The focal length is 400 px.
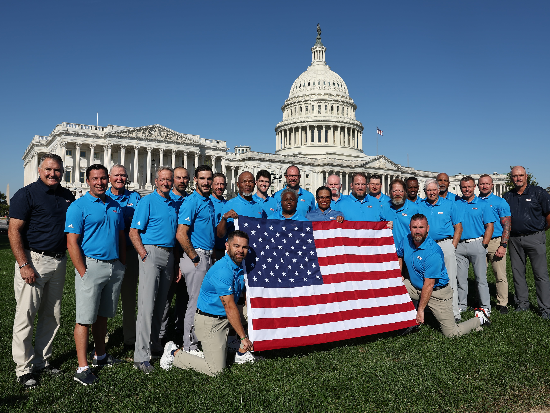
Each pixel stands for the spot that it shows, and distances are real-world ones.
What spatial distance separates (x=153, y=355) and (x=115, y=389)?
4.42ft

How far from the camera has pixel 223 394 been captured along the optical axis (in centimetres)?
454

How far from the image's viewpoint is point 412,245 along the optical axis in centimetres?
696

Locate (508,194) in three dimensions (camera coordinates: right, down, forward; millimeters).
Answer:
(5294, -263, 9131)

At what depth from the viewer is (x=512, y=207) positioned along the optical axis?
8.70 m

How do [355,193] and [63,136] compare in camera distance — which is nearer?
[355,193]

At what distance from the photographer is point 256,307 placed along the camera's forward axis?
5.59 meters

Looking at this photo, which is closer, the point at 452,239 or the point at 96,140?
the point at 452,239

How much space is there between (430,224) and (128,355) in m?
5.88

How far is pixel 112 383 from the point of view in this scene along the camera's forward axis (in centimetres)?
498

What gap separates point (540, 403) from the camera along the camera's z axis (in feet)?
14.6

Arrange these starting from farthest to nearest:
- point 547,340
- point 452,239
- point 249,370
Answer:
point 452,239 > point 547,340 > point 249,370

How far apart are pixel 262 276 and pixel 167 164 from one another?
235ft

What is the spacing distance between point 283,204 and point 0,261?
47.0ft

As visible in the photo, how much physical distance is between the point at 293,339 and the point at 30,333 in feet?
11.6

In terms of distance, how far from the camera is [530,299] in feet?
30.2

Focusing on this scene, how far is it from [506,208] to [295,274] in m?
5.13

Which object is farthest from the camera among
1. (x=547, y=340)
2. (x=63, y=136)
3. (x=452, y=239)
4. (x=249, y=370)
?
(x=63, y=136)

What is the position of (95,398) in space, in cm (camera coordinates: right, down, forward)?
(-209, 224, 462)

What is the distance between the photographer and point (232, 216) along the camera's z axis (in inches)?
239

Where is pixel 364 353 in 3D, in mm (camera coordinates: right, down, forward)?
(1308, 2150, 5841)

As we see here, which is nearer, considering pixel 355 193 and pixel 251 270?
pixel 251 270

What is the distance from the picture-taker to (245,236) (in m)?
5.19
